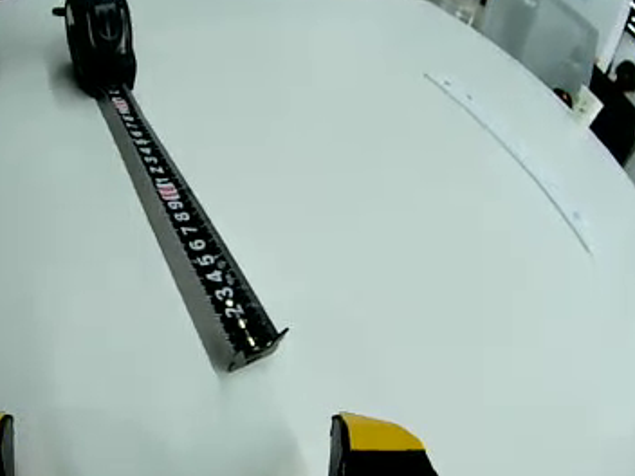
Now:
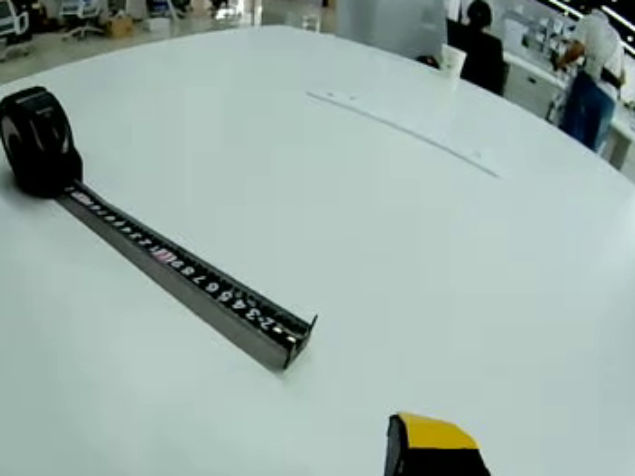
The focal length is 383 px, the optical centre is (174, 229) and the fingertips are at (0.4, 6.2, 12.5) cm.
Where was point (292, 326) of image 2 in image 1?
[259, 327]
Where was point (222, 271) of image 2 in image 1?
[216, 230]
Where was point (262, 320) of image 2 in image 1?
[230, 304]
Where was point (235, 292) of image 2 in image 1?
[218, 260]
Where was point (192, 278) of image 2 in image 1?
[180, 227]
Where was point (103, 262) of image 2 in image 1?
[111, 179]
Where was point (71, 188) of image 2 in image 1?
[115, 92]
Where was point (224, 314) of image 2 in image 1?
[193, 282]
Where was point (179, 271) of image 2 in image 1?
[172, 214]
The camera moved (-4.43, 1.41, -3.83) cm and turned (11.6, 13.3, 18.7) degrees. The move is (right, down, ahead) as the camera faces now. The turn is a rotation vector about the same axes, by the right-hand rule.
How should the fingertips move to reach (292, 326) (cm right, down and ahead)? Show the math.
In image 1: (259, 327)
Lens distortion: small
With the camera's turn undone = (259, 327) rotated by (-11.6, -13.3, -18.7) degrees = (213, 389)
Parallax in x = 213 - 292 = -79 px
Pixels from centre = 213 - 174 = 39 px
Depth = (focal length * move right - pixels from centre * move ahead) / parallax = (383 * (-4.43) - 39 * (-3.83)) / (-79) = (-1696.69 - (-149.37)) / (-79) = -1547.32 / (-79) = 19.6 cm
Right of the camera: about 6.4 cm
Down from the camera: about 5.2 cm
Offset = (right, down, depth) - fingertips = (6.4, 5.2, 19.6) - (0.4, 6.2, 12.5) = (6.0, -1.0, 7.1) cm
If I closed now, would that point be between the fingertips? no
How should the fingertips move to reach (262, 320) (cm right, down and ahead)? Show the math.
In image 1: (230, 304)
Lens distortion: small
With the camera's turn undone = (230, 304) rotated by (-11.6, -13.3, -18.7) degrees = (178, 377)
Parallax in x = 178 - 262 = -84 px
Pixels from centre = 178 - 174 = 4 px
Depth = (focal length * move right - pixels from centre * move ahead) / parallax = (383 * (-4.43) - 4 * (-3.83)) / (-84) = (-1696.69 - (-15.32)) / (-84) = -1681.37 / (-84) = 20.0 cm
Right of the camera: about 4.8 cm
Down from the camera: about 4.9 cm
Offset = (right, down, depth) - fingertips = (4.8, 4.9, 20.0) - (0.4, 6.2, 12.5) = (4.4, -1.3, 7.5) cm
If I closed now, would that point be between the fingertips? no
